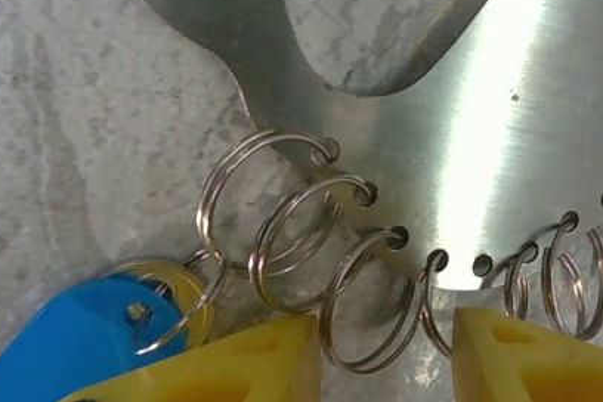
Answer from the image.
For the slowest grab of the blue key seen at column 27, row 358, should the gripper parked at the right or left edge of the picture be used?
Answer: Right.
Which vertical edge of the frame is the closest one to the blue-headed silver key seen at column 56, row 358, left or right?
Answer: Left.
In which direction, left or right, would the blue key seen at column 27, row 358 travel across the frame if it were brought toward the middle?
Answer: Right.
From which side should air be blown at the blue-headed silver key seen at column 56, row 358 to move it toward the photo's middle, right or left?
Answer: Left.
